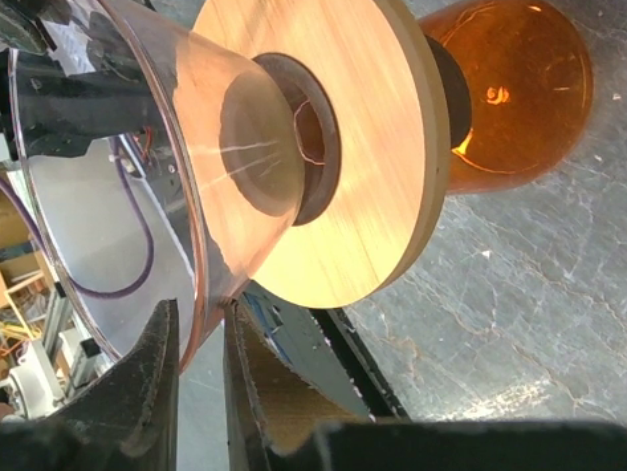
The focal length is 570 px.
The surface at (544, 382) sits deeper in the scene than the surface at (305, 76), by 13.9 centimetres.
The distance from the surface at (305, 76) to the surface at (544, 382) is 22.3 centimetres.
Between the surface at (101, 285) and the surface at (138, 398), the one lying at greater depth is the surface at (101, 285).
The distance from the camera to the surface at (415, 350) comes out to 37.7 centimetres.
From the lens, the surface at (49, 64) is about 16.1 centimetres away.
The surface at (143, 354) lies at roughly 10.0 centimetres from the camera.
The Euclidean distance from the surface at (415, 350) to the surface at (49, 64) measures 28.6 centimetres.
